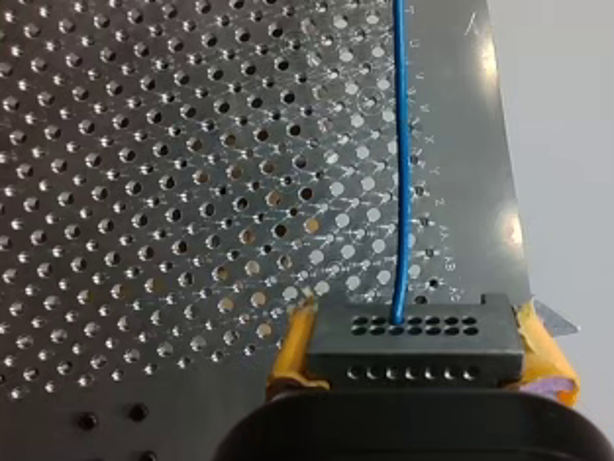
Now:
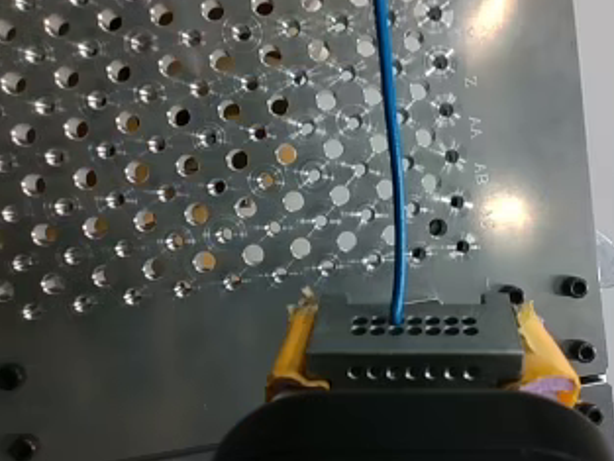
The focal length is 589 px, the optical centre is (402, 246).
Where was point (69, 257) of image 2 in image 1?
[135, 306]
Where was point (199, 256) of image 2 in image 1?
[222, 301]
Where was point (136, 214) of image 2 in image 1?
[180, 275]
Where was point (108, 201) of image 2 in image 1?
[161, 267]
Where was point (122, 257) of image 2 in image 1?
[170, 305]
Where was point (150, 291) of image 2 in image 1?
[189, 327]
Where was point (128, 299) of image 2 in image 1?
[175, 332]
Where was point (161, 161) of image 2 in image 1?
[196, 239]
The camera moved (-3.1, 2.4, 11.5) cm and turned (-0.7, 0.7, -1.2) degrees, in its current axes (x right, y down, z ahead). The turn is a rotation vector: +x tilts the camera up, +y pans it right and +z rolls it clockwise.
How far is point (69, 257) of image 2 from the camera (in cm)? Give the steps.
Match in image 1: (135, 306)
Lens distortion: small
With the camera's turn undone = (135, 306) rotated by (0.7, -0.7, 1.2) degrees = (125, 293)
Shift in x = 125 - 69 = 56 px
Pixels from centre = 125 - 402 = -277 px
Depth = (focal length × move right - pixels from centre × move ahead) / shift = (589 × (-3.1) - (-277) × 11.5) / 56 = (-1825.9 - (-3185.5)) / 56 = 1359.6 / 56 = 24.3 cm
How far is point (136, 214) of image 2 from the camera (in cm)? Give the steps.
Match in image 1: (180, 275)
Lens distortion: small
With the camera's turn undone = (180, 275) rotated by (0.7, -0.7, 1.2) degrees = (171, 263)
Shift in y = 263 - 214 = 49 px
Pixels from centre = 263 - 246 = 17 px
Depth = (focal length × move down - pixels from centre × move ahead) / shift = (589 × 2.4 - 17 × 11.5) / 49 = (1413.6 - 195.5) / 49 = 1218.1 / 49 = 24.9 cm
